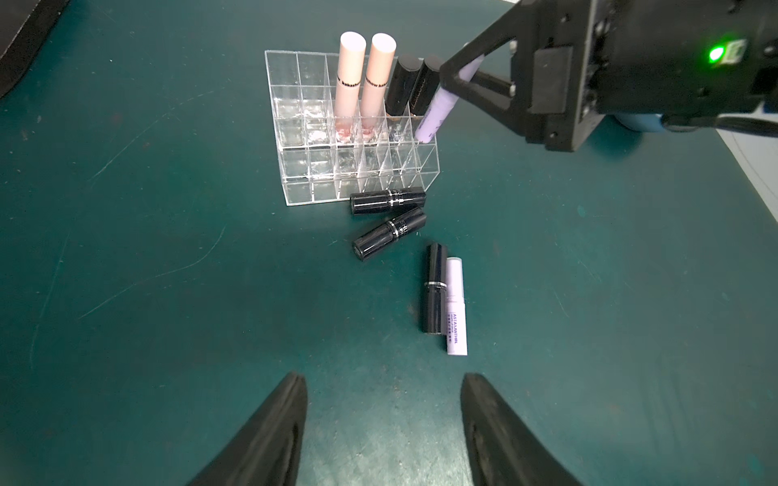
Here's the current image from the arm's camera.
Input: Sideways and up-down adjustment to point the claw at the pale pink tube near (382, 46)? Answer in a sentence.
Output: Getting the TCP in line with the pale pink tube near (382, 46) takes 0.1 cm to the left and 11.4 cm up.
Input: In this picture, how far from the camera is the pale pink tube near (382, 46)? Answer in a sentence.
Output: The picture puts the pale pink tube near (382, 46) at a depth of 19.8 cm.
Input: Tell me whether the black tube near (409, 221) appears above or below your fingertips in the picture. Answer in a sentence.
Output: The black tube near (409, 221) appears above the fingertips in the picture.
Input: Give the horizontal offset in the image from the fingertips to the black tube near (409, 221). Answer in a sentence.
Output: To be in line with the black tube near (409, 221), the fingertips should slide 2.3 cm to the right.
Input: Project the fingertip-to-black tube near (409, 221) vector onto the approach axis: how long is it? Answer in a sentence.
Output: Projected onto the approach axis, the distance from the fingertips to the black tube near (409, 221) comes to 17.3 cm.
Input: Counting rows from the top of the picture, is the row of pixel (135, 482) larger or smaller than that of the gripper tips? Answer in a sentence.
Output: The row number is larger for pixel (135, 482).
